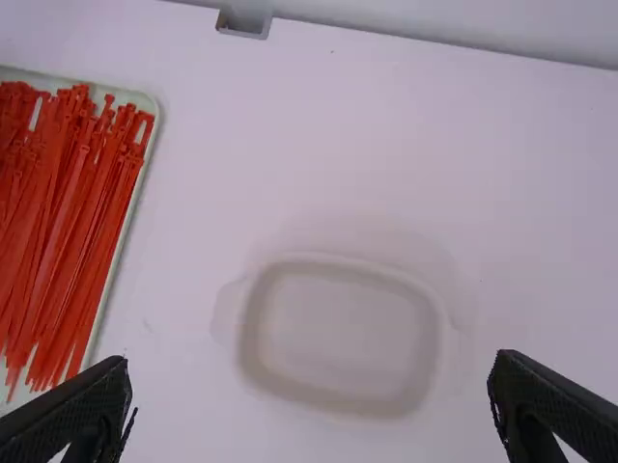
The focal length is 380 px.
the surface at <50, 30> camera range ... 459 mm.
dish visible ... Yes.
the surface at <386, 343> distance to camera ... 377 mm.
